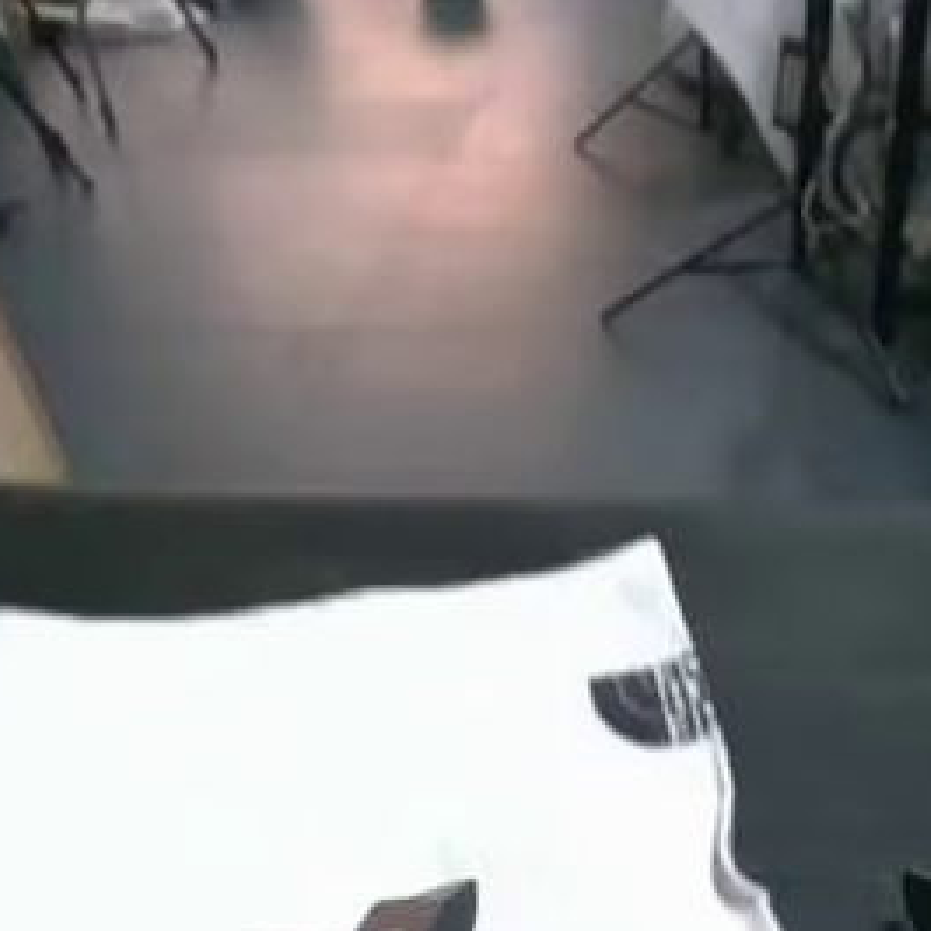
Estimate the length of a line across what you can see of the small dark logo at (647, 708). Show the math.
Actual span ~ 2.6 cm
Opposite edges: (605, 720), (710, 693)
Apparent span = sqrt((710 - 605)**2 + (720 - 693)**2) = 108 px
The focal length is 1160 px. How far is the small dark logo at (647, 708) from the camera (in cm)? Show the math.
Distance from the camera = focal length * actual span / apparent span = 1160 * 2.6 / 108 = 27.9 cm
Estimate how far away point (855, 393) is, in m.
1.972
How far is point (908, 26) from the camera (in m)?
1.671
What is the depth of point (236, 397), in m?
2.066
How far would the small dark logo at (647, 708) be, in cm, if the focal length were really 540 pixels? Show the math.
Distance from the camera = focal length * actual span / apparent span = 540 * 2.6 / 108 = 13.0 cm
